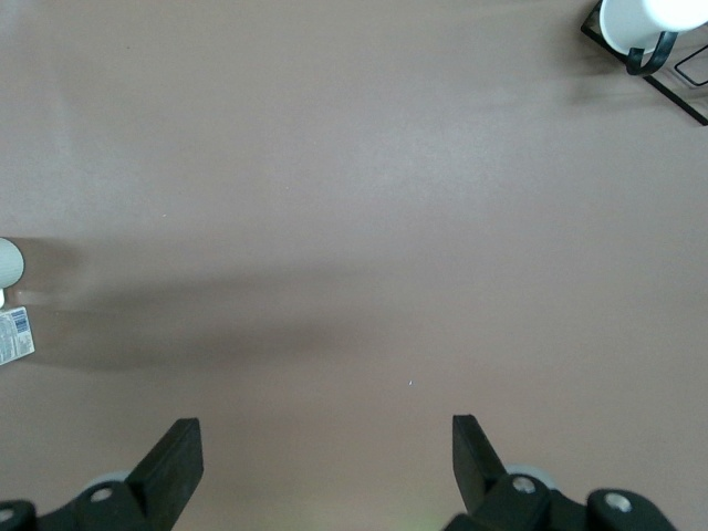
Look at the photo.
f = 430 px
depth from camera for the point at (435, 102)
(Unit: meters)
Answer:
Estimated at 0.588 meters.
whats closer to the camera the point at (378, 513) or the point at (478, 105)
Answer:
The point at (478, 105) is nearer.
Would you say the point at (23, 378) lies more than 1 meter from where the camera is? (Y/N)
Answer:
N.
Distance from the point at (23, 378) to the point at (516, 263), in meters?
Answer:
That's roughly 0.773 meters.
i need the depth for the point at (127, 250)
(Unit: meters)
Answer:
Approximately 0.629 meters.
